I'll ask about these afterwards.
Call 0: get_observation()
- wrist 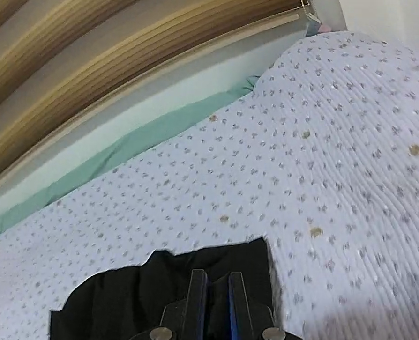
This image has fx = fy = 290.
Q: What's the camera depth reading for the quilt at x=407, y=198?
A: Approx. 31.1cm.
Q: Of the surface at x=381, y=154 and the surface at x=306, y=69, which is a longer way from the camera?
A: The surface at x=306, y=69.
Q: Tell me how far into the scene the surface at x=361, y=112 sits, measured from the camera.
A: Approx. 43.0cm.
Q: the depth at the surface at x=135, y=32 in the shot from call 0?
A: Approx. 71.8cm.
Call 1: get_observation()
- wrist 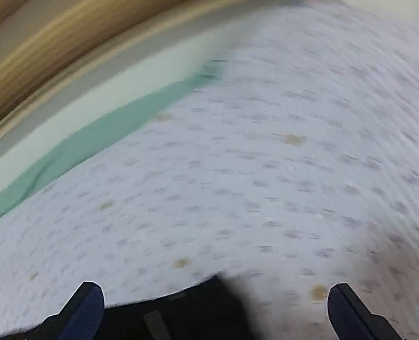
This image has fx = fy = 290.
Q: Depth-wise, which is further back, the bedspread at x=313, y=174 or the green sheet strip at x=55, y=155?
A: The green sheet strip.
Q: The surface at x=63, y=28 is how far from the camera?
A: Approx. 50.7cm.
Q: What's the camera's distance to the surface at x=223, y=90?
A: Approx. 49.4cm.
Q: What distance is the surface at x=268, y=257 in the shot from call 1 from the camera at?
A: Approx. 32.7cm.
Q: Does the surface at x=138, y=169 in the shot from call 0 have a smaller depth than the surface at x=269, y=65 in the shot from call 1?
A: No.
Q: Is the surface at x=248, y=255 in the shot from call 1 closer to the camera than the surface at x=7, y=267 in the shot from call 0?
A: Yes.
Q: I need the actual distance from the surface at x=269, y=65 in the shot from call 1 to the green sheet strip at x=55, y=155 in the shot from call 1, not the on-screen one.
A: Approx. 55.9cm.
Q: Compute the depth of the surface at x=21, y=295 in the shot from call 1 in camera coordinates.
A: Approx. 45.9cm.
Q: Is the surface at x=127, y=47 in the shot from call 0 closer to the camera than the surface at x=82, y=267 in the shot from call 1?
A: No.
